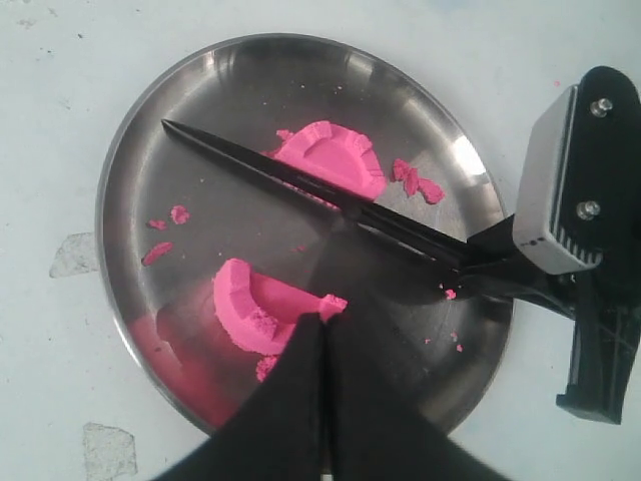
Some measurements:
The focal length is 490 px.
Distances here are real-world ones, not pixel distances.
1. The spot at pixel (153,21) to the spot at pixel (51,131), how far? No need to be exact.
4 in
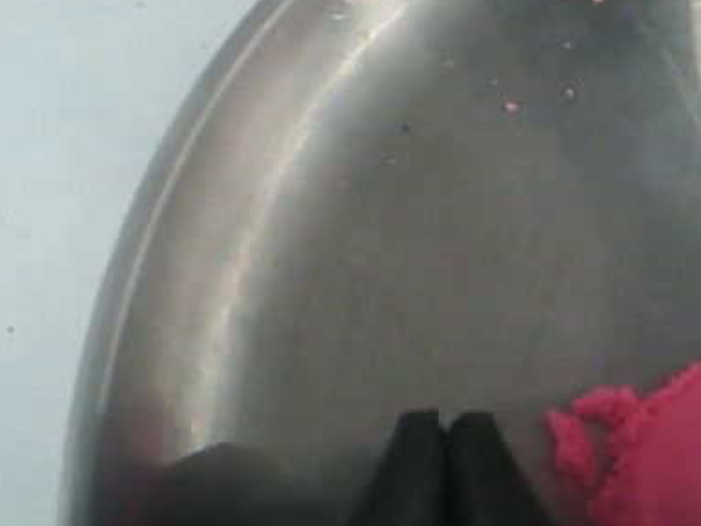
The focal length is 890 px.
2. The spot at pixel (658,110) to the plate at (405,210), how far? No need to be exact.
2 in
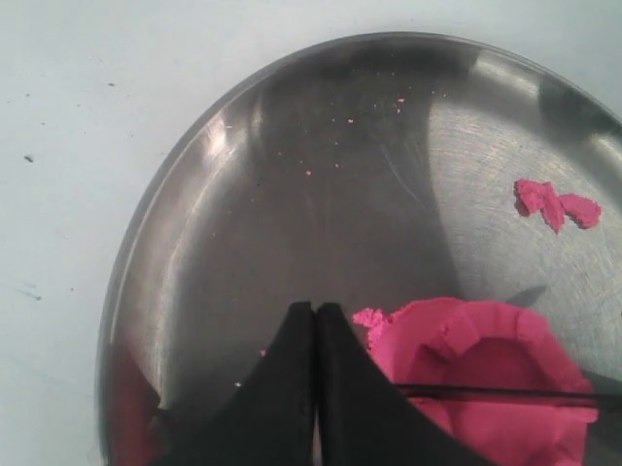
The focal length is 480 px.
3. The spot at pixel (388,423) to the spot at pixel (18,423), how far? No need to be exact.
5 in
